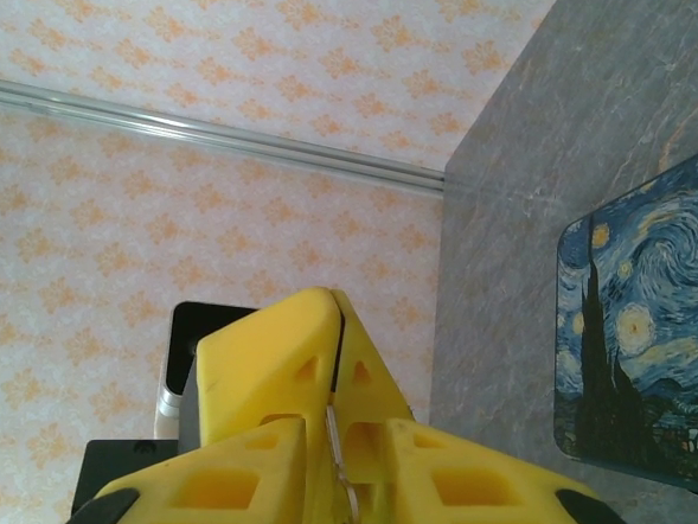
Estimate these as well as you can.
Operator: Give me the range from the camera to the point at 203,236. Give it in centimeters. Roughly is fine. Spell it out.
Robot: Seventy-nine centimetres.
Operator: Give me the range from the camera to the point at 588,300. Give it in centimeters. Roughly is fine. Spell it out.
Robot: Twenty-four centimetres.
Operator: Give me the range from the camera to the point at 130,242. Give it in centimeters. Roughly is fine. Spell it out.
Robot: Seventy-six centimetres.
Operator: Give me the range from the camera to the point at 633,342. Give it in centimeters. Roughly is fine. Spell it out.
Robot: Twenty centimetres.
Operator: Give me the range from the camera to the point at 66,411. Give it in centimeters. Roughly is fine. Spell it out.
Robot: Sixty-six centimetres.
